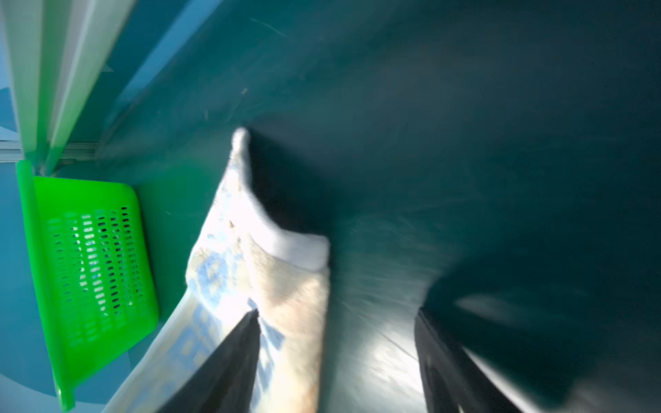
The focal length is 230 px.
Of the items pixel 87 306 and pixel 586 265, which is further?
pixel 87 306

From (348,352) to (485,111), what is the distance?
122 mm

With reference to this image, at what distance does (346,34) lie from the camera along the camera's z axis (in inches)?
4.00

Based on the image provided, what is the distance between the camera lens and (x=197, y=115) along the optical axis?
192 millimetres

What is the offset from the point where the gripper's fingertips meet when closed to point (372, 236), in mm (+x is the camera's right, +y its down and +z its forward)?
(20, -32, 12)

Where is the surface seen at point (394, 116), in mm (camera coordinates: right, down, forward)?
(25, -29, 94)

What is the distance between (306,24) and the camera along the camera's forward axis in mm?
113

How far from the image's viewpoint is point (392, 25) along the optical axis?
0.09 metres

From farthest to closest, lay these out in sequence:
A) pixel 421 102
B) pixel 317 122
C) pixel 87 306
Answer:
pixel 87 306, pixel 317 122, pixel 421 102

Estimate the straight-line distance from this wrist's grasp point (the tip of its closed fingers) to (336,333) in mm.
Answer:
40

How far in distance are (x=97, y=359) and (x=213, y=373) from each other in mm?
325

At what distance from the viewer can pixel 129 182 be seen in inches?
13.60

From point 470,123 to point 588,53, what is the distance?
0.099ft

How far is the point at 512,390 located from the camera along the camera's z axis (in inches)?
3.16

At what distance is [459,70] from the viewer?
0.08 m

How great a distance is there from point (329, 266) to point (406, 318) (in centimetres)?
4.4

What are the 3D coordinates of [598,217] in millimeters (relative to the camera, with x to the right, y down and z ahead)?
(73, 6, 63)

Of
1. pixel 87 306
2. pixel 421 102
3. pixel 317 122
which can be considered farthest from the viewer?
pixel 87 306

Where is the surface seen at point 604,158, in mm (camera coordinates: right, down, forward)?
(72, -8, 61)

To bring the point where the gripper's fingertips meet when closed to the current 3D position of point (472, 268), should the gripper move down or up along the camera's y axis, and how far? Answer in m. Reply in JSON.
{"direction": "up", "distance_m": 0.025}

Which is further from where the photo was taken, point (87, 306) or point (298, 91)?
point (87, 306)

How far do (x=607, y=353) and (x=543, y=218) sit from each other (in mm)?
38

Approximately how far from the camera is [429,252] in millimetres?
92

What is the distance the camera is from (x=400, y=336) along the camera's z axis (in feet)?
0.34

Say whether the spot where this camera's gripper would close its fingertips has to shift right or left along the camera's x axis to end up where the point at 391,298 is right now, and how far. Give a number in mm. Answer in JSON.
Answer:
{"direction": "right", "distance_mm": 28}

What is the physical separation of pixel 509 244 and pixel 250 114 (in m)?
0.15
